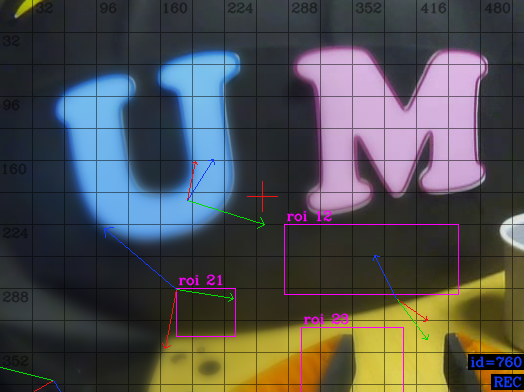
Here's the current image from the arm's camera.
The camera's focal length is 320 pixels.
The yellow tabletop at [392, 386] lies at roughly 39.5 cm from the camera.
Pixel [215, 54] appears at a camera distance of 39.1 cm.
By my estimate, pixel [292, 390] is 9.3 cm from the camera.
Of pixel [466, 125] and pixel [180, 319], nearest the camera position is pixel [466, 125].
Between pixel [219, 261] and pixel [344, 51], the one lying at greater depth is pixel [219, 261].
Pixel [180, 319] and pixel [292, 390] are 52.8 cm apart.
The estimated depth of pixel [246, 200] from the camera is 46.2 cm.
